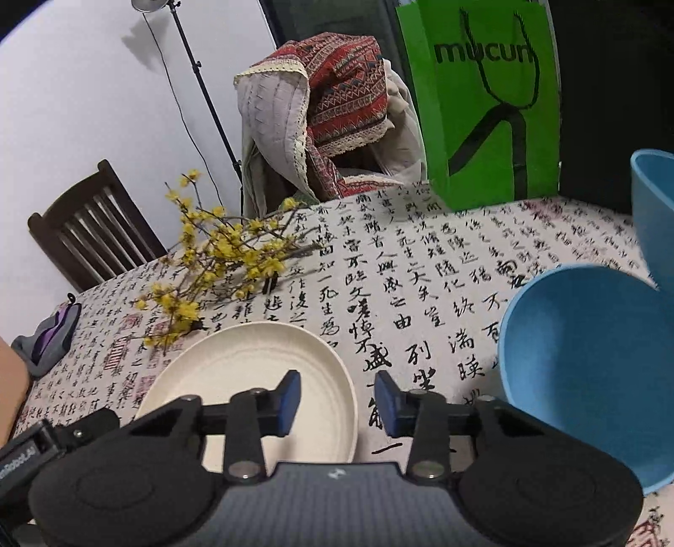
The camera sees the surface at (175,301) at a depth of 31.7 centimeters.
Looking at the surface at (418,428) and the surface at (194,68), the one further back is the surface at (194,68).
Looking through the camera, the surface at (190,420) is about 7.4 centimeters away.
The surface at (259,137) appears at a camera distance of 77.7 centimeters.
Taking depth into account, the surface at (259,137) and the surface at (154,172) are 70.7 centimeters apart.
